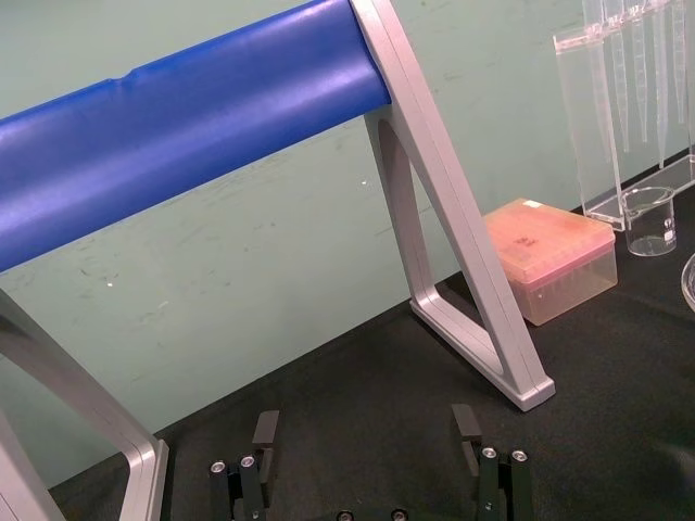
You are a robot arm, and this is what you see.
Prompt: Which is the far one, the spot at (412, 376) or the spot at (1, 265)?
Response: The spot at (412, 376)

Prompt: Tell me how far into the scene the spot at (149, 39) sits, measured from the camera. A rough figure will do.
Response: Approximately 536 millimetres

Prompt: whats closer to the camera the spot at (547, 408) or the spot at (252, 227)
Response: The spot at (547, 408)

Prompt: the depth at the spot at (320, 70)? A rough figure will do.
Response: Approximately 226 millimetres

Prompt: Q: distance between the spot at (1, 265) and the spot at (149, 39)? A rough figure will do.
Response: Approximately 434 millimetres

